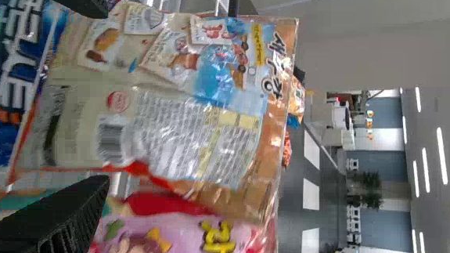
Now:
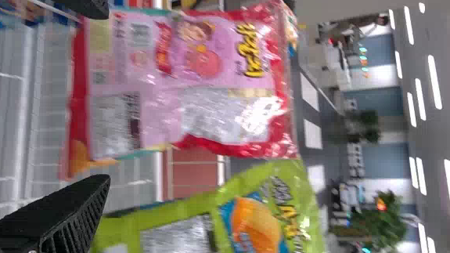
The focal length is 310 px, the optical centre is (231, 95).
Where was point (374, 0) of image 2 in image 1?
[387, 77]
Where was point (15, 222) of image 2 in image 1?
on the gripper
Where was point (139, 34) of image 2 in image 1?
out of view
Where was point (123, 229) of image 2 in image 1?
out of view
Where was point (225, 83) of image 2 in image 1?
out of view
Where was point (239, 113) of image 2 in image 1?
out of view
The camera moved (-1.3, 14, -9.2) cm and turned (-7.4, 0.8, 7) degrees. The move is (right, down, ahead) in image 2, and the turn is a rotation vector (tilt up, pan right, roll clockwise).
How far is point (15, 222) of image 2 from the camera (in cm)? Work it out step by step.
In image 1: it moves with the camera, so can't triangulate
Estimated depth: about 10.3 cm
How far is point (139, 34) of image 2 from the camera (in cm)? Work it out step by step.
In image 1: out of view, so can't triangulate
Estimated depth: about 27.1 cm
